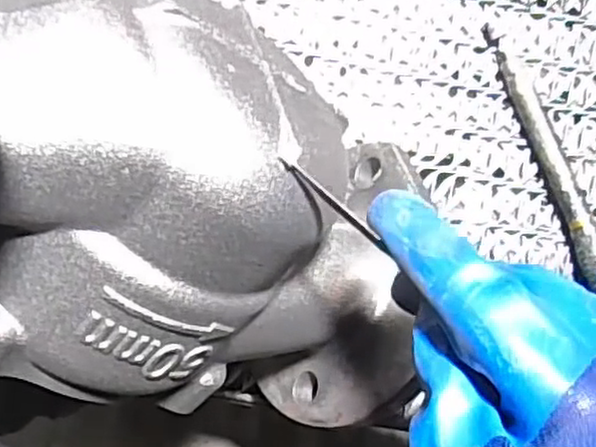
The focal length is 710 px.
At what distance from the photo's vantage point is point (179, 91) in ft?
0.783

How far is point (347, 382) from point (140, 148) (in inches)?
7.11

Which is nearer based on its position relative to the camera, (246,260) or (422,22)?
(246,260)

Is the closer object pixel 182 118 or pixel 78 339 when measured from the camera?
pixel 182 118

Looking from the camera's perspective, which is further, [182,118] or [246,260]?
[246,260]

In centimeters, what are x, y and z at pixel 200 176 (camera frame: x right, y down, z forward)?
(-3.2, -1.5, 23.9)

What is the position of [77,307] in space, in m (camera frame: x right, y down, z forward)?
(-0.080, 0.031, 0.259)

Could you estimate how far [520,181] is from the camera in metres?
0.471

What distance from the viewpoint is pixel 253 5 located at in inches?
18.82

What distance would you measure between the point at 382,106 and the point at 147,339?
0.261 m

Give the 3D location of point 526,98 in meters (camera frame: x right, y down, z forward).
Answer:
(0.147, -0.078, 0.460)

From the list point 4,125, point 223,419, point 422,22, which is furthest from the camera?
point 223,419

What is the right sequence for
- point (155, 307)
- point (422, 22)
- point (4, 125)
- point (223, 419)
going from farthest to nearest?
point (223, 419)
point (422, 22)
point (155, 307)
point (4, 125)

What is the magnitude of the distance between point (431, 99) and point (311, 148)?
23.0 centimetres

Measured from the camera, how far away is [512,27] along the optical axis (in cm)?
47.9

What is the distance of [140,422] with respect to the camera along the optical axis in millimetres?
642

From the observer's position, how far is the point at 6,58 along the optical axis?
23.1 centimetres

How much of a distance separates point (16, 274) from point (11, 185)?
43 mm

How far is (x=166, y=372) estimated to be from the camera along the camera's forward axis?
0.287 m

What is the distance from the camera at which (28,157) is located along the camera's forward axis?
22.8 cm

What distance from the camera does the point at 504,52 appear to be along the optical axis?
472 millimetres

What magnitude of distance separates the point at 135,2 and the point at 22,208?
79 mm

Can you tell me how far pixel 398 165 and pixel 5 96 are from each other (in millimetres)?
214
